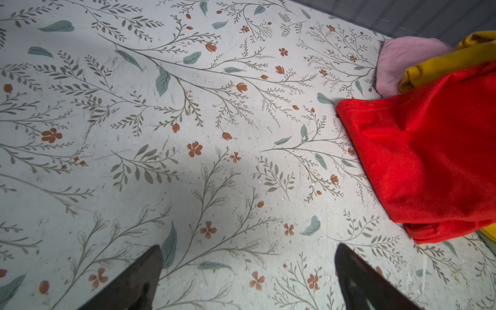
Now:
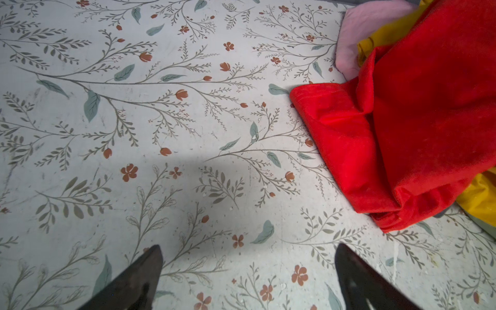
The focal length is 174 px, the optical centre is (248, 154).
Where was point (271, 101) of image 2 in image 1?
[319, 108]
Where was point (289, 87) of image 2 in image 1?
[335, 99]
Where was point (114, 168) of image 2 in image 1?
[181, 142]
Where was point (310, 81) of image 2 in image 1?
[353, 97]
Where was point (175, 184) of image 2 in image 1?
[235, 168]
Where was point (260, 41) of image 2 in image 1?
[310, 53]
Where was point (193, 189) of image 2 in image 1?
[251, 175]
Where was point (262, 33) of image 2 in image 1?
[312, 46]
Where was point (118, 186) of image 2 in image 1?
[184, 160]
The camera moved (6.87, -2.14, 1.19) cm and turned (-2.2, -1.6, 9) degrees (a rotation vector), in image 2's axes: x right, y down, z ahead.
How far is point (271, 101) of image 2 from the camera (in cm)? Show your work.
Match in image 1: (319, 108)
Lens distortion: small
With the camera's turn undone = (319, 108) rotated by (2.2, 1.6, -9) degrees = (317, 89)
Shift in x = 317 − 271 = 46 px
Pixels from centre = 317 − 248 = 69 px
Depth = (focal length × move right − pixels from centre × move ahead) / shift = (174 × 6.87 − 69 × 1.19) / 46 = (1195.38 − 82.11) / 46 = 1113.27 / 46 = 24.2 cm
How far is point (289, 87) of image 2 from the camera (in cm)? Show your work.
Match in image 1: (335, 99)
Lens distortion: small
With the camera's turn undone = (335, 99) rotated by (2.2, 1.6, -9) degrees = (332, 77)
Shift in x = 332 − 289 = 43 px
Pixels from centre = 332 − 248 = 84 px
Depth = (focal length × move right − pixels from centre × move ahead) / shift = (174 × 6.87 − 84 × 1.19) / 43 = (1195.38 − 99.96) / 43 = 1095.42 / 43 = 25.5 cm
